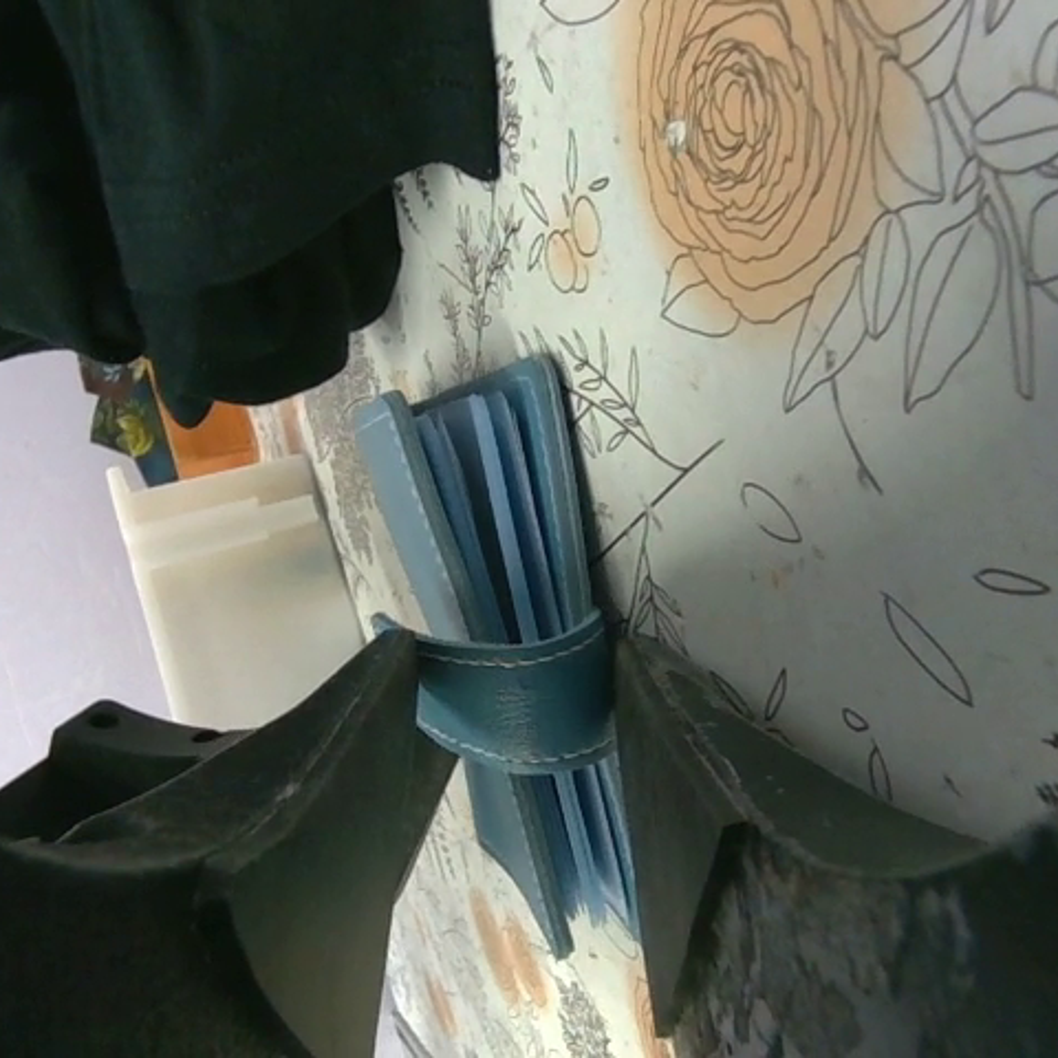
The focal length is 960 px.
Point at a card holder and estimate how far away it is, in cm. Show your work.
Pixel: (463, 452)
Endpoints: (454, 391), (569, 918)
Size in pixels = √((569 − 454)² + (918 − 391)²) = 539 px
Physical size ≈ 9.8 cm
Distance = focal length × physical size ÷ size in pixels = 960 × 9.8 ÷ 539 = 17.5 cm
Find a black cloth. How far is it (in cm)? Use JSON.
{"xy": [146, 153], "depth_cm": 16.0}
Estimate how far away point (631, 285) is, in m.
0.125
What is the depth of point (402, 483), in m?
0.165
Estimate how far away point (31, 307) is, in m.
0.192
